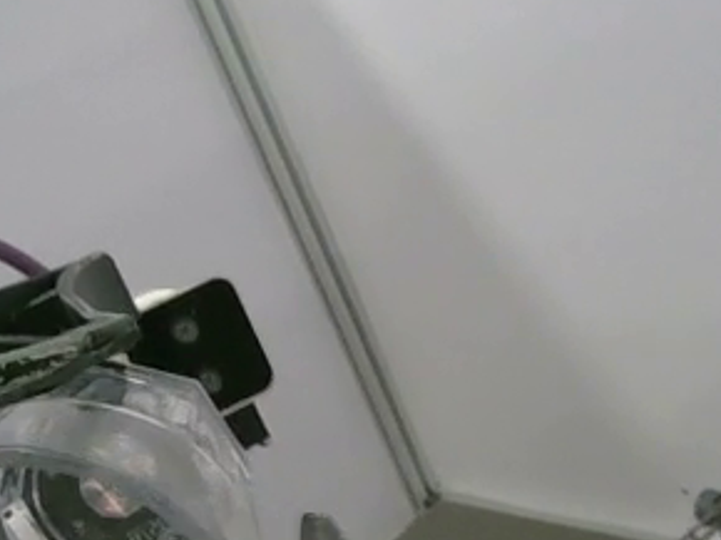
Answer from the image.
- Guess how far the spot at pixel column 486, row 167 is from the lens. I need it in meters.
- 0.85 m
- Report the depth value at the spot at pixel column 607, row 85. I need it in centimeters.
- 73 cm
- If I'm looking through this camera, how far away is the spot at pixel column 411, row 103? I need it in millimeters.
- 875 mm
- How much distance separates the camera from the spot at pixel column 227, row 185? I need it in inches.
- 39 in
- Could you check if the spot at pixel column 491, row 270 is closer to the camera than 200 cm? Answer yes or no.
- yes
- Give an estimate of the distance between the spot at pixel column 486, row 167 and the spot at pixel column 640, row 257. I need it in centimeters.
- 15 cm
